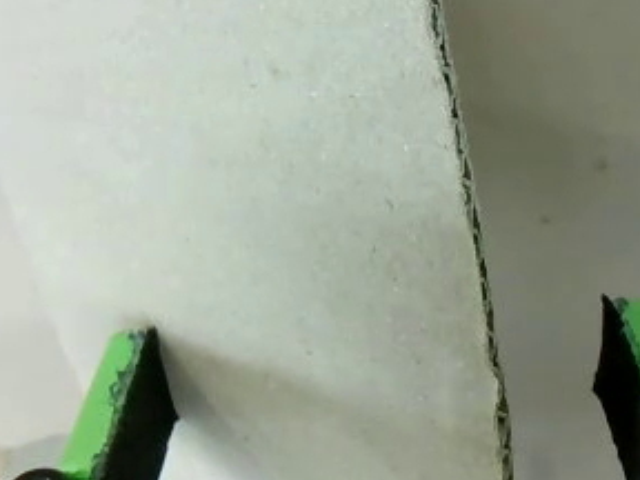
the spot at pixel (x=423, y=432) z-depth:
13.0 cm.
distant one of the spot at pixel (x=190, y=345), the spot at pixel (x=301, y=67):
The spot at pixel (x=190, y=345).
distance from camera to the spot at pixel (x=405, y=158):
11.0 cm.
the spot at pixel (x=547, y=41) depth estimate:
23.6 cm.
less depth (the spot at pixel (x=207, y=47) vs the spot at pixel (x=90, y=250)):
The spot at pixel (x=207, y=47).
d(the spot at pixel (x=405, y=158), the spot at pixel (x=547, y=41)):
14.7 cm.
